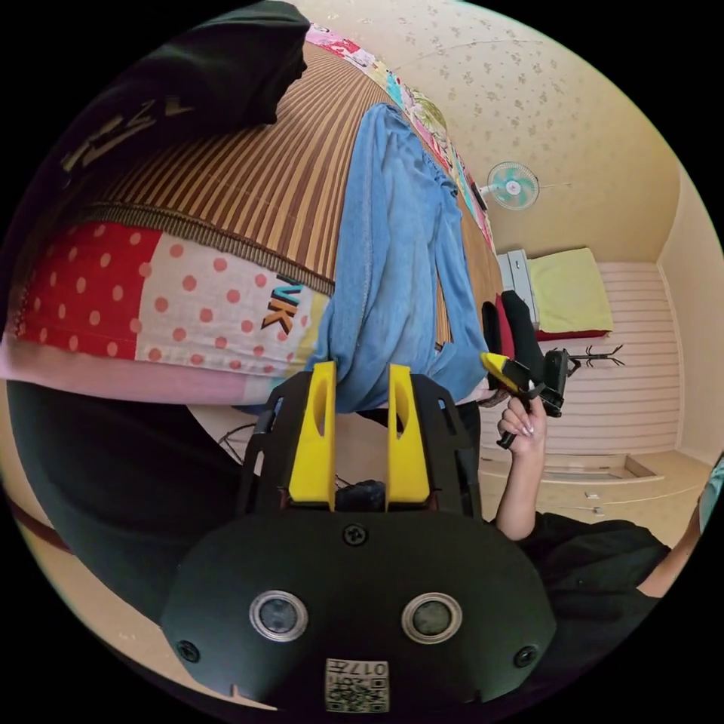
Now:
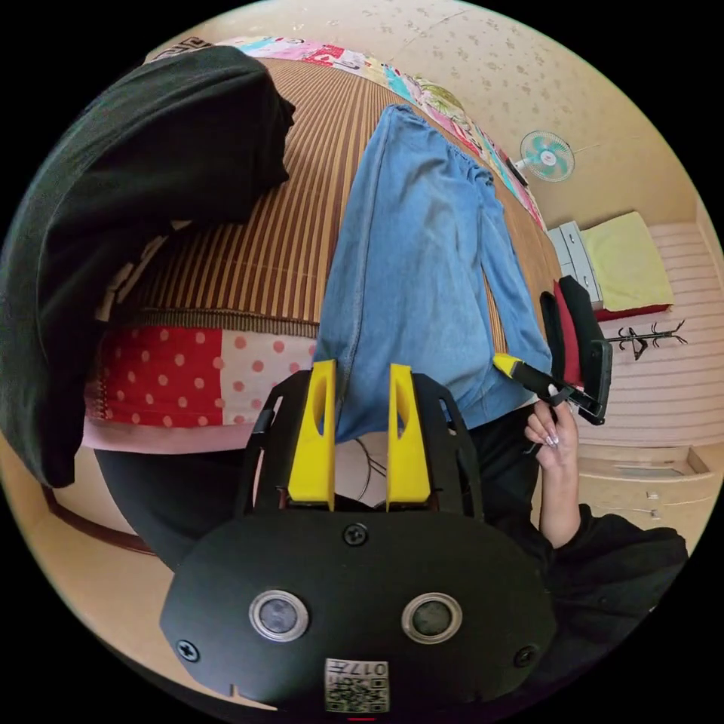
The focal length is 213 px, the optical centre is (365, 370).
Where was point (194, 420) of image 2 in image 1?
[100, 346]
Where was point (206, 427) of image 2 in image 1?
[112, 359]
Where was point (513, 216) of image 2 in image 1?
[468, 230]
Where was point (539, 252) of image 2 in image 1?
[485, 267]
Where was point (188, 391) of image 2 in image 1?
[103, 303]
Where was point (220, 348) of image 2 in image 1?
[153, 253]
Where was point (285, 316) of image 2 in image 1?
[236, 234]
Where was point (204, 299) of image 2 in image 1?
[155, 198]
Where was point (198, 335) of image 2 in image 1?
[135, 236]
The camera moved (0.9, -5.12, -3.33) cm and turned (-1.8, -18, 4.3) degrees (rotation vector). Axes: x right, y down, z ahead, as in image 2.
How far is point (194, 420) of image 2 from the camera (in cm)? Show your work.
In image 1: (100, 346)
Lens distortion: too large to triangulate
Depth ≈ 15.1 cm
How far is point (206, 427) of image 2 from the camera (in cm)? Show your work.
In image 1: (112, 359)
Lens distortion: too large to triangulate
Depth ≈ 16.1 cm
